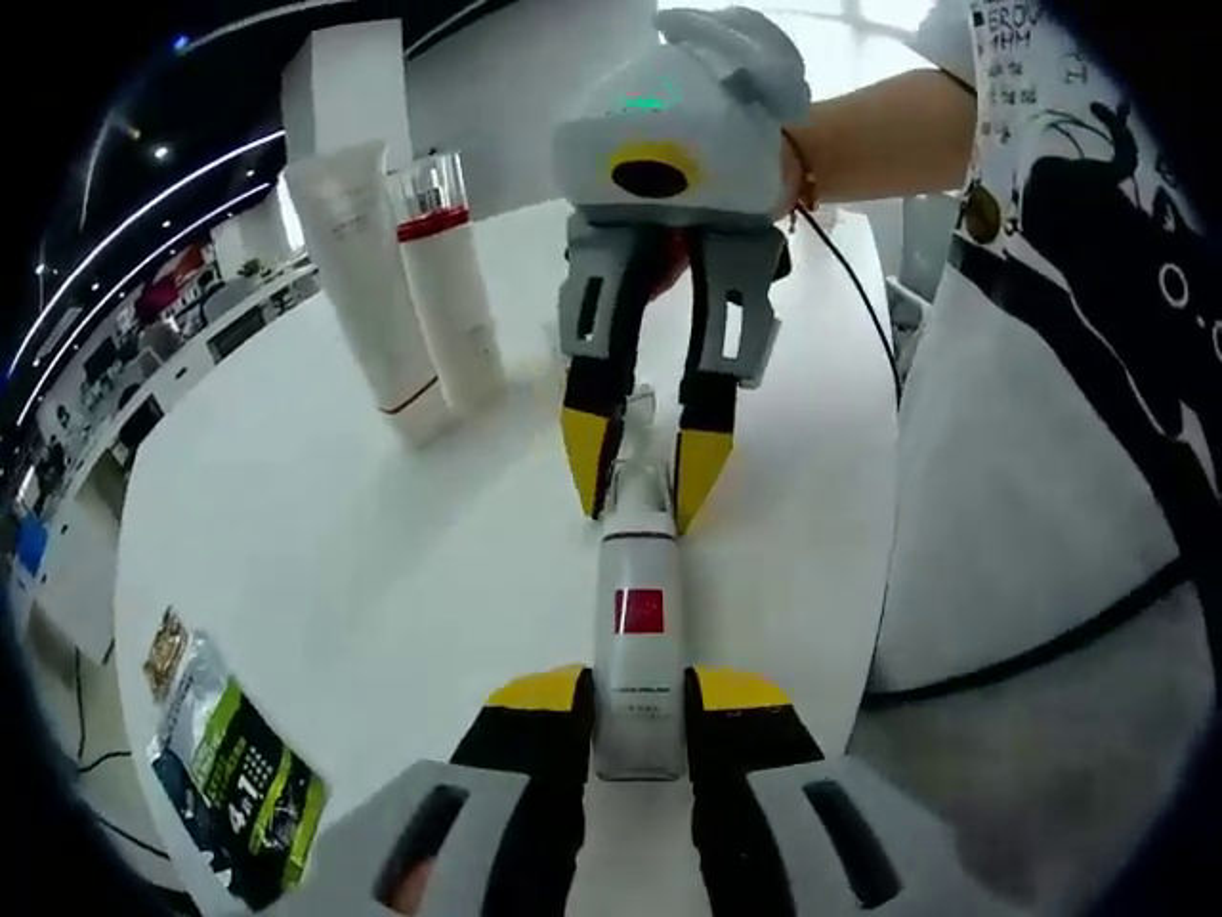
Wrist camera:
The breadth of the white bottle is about 27 mm.
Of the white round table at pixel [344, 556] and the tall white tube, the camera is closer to the tall white tube.
